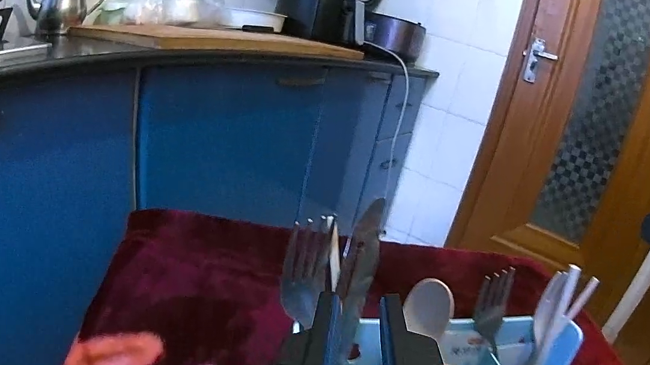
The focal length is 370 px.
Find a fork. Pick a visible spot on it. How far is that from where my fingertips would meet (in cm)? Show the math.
Where the fingertips would meet: pixel (362, 303), depth ≈ 13.1 cm
Fork: pixel (306, 258), depth ≈ 17.3 cm
Forward = object depth - fingertip depth = 17.3 - 13.1 = 4.2 cm
Right of the fingertips ≈ -2.7 cm
Down from the fingertips ≈ -1.0 cm
Straight-line distance = √(forward² + right² + down²) = √(4.2² + (-2.7)² + (-1.0)²) = 5.1 cm
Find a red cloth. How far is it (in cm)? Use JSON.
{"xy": [185, 312], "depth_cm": 29.4}
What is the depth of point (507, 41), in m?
1.278
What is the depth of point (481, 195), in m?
1.489
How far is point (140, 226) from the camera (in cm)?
38.6
